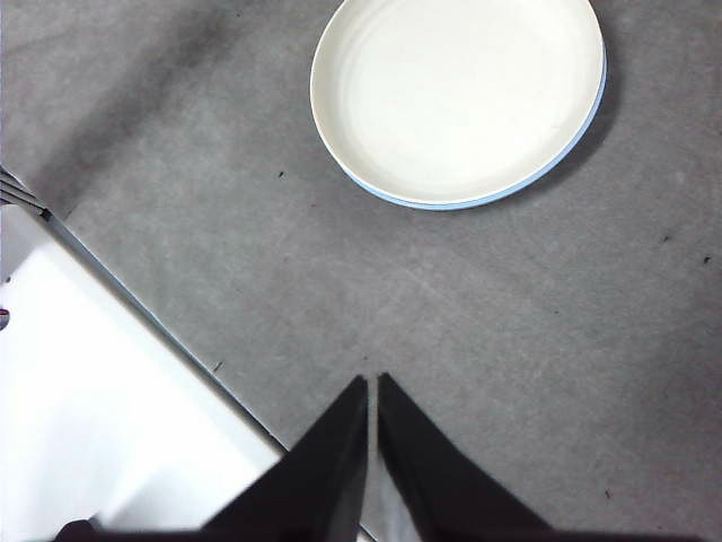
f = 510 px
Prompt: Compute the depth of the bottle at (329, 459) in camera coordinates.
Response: Not in the image

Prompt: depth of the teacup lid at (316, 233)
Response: Not in this picture

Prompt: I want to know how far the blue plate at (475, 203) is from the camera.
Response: 336mm

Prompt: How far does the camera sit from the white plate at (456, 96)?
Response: 377mm

